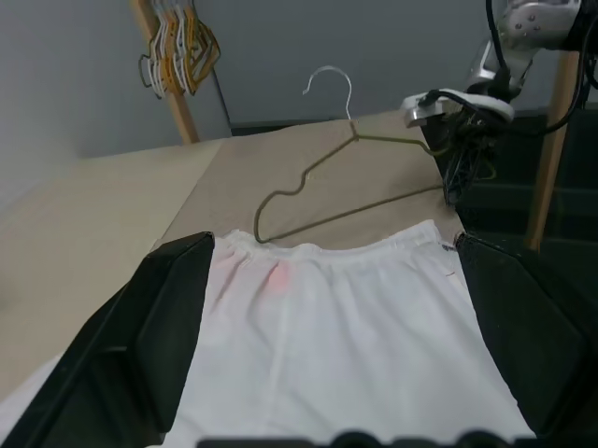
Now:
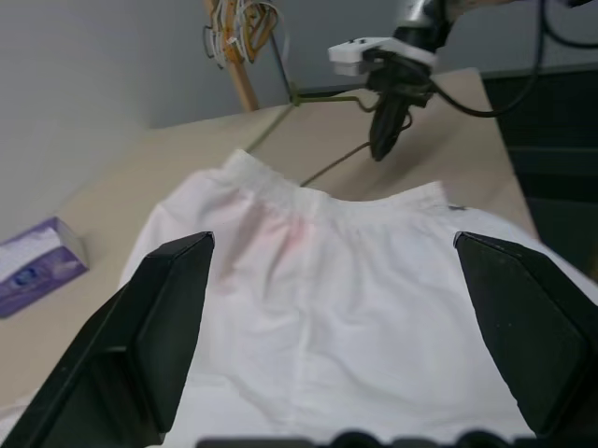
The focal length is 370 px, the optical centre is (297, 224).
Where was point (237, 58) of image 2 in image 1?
[177, 89]
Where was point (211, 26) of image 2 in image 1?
[149, 55]
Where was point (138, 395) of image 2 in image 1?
on the gripper
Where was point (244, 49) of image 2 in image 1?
[184, 81]
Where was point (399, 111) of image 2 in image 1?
moved
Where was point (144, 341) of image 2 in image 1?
on the gripper
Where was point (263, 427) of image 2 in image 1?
out of view
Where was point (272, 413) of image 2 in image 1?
out of view
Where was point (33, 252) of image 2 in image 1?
out of view
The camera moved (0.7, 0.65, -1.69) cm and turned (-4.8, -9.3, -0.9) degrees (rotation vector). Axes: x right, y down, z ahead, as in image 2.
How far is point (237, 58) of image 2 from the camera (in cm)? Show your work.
Match in image 1: (177, 89)
Lens distortion: small
Without the rotation = (177, 89) rotated by (4.8, 9.3, 0.9) degrees = (240, 57)
Shift in x = 240 − 237 = 3 px, too small to triangulate
Estimated depth ≈ 68.2 cm
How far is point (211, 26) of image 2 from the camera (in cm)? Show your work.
Match in image 1: (149, 55)
Lens distortion: small
Without the rotation = (149, 55) rotated by (4.8, 9.3, 0.9) degrees = (213, 24)
Shift in x = 213 − 211 = 2 px, too small to triangulate
Estimated depth ≈ 71.4 cm
